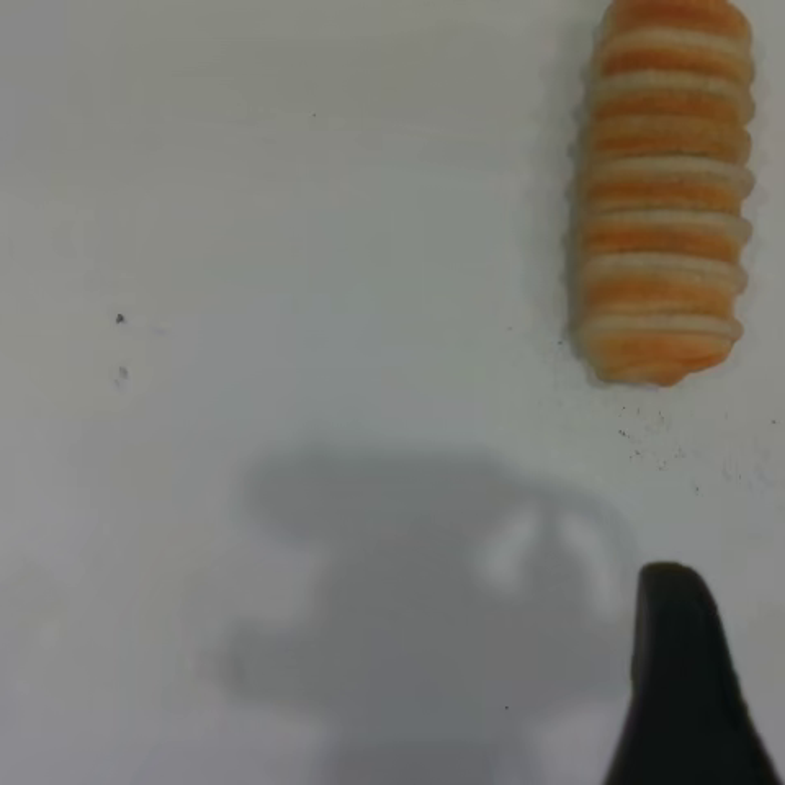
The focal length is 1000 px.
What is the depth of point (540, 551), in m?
0.35
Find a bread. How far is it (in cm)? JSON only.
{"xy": [666, 183], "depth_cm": 32.7}
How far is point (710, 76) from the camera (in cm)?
32.8
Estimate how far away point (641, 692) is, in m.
0.10
